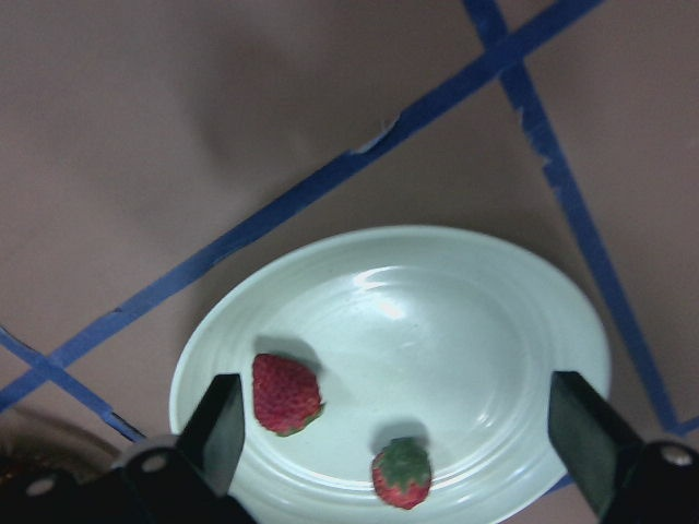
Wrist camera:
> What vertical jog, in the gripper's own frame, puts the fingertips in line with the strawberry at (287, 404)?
Down 0.036 metres.
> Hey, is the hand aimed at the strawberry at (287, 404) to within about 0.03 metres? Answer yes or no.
No.
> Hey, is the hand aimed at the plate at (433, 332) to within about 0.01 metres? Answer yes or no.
No.
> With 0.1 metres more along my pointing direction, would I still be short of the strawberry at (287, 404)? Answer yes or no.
No.
